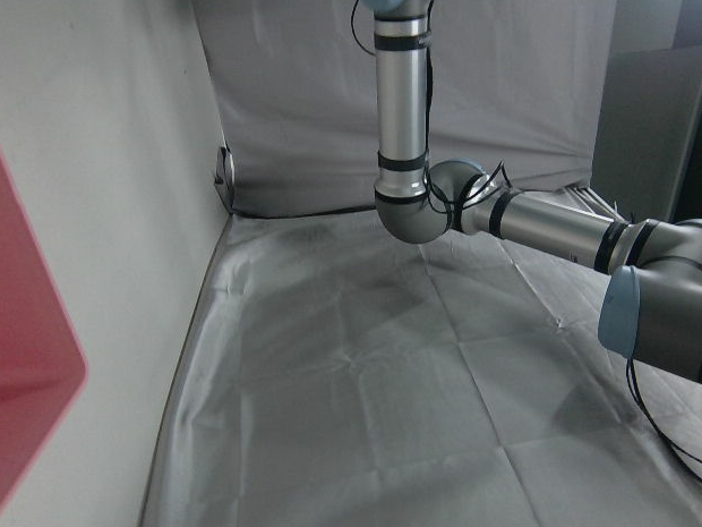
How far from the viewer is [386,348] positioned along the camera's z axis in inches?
35.10

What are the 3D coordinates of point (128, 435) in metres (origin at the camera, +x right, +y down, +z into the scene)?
(-0.272, 0.210, 0.638)

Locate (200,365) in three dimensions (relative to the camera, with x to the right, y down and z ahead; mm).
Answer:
(-243, 165, 846)

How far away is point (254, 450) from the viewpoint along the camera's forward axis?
73.4 centimetres

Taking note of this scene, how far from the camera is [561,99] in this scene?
4.156ft

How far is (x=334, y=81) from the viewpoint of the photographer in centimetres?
123.0

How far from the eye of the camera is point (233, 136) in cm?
130.4

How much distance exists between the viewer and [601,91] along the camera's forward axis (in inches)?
49.39

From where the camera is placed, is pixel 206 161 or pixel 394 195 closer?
pixel 394 195

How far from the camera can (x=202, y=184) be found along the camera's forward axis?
3.499ft

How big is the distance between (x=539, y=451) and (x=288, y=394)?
1.228 ft

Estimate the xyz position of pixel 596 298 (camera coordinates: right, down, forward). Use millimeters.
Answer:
(455, 65, 969)

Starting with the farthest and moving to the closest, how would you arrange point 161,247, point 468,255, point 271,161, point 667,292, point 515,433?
point 271,161 → point 468,255 → point 161,247 → point 515,433 → point 667,292

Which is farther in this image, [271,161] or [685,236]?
[271,161]

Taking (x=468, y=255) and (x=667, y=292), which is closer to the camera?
(x=667, y=292)

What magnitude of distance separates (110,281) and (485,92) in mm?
974

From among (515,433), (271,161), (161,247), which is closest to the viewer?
(515,433)

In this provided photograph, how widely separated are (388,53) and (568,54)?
26.59 inches

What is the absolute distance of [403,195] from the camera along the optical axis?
853mm

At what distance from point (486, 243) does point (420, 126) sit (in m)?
0.427

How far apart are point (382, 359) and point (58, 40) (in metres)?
0.627

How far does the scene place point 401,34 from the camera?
728 millimetres

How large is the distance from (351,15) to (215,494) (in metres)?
0.960
